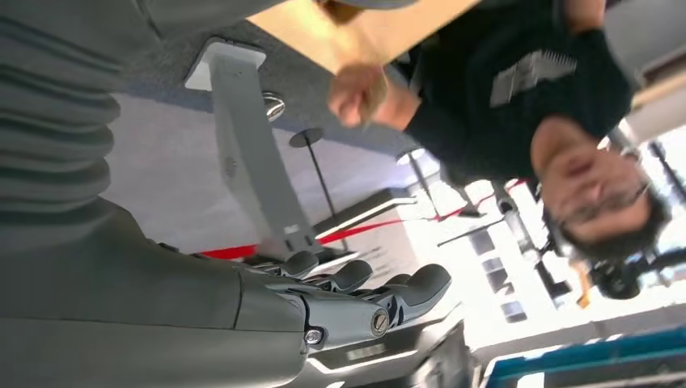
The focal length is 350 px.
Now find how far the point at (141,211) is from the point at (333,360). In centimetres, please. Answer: roughly 428.1 centimetres
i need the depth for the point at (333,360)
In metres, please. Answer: Depth: 5.884 metres.
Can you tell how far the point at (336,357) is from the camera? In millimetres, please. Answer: Close to 5888 millimetres.
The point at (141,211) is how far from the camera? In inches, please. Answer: It's 113.9 inches away.
